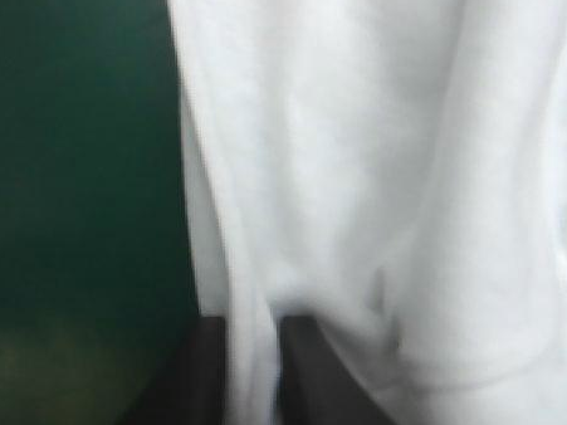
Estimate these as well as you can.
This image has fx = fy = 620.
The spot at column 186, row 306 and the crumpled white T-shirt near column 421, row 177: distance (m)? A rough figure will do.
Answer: ~0.05 meters
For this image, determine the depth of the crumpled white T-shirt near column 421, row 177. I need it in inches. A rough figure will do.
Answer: 5 inches from the camera.
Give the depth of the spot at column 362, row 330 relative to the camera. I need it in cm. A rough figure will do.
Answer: The camera is 12 centimeters from the spot at column 362, row 330.
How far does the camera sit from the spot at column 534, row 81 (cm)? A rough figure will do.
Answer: Looks like 12 centimeters.
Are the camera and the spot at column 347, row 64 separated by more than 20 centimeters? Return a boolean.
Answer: false
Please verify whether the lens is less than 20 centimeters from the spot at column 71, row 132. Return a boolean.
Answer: true
